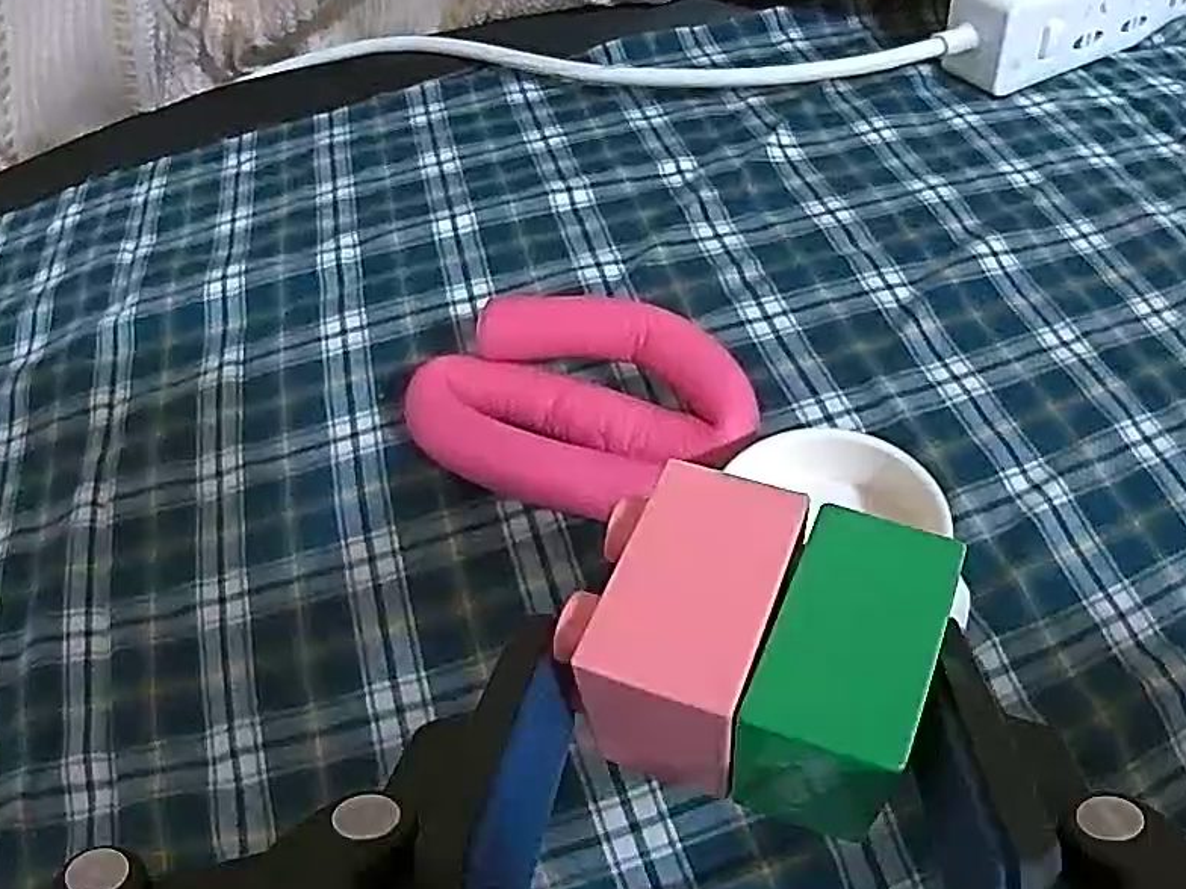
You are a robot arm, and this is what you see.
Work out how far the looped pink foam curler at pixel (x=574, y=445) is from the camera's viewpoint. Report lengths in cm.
The looped pink foam curler at pixel (x=574, y=445) sits about 20.4 centimeters away.

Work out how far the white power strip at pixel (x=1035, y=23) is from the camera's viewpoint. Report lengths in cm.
The white power strip at pixel (x=1035, y=23) sits about 33.6 centimeters away.

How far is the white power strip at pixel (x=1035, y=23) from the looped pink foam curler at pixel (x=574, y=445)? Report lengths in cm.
It comes to 25.8 centimeters.

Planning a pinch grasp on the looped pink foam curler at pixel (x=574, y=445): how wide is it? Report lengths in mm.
Just about 51 millimeters.

